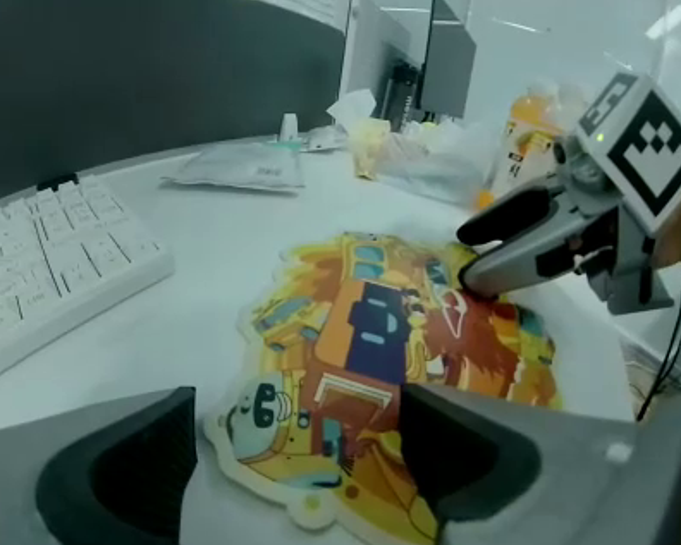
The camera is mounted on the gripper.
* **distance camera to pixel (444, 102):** 86.3 cm
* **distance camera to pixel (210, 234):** 19.4 cm
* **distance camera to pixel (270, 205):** 25.2 cm
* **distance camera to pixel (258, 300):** 15.0 cm
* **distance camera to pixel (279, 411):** 10.2 cm
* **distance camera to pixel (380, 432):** 10.4 cm
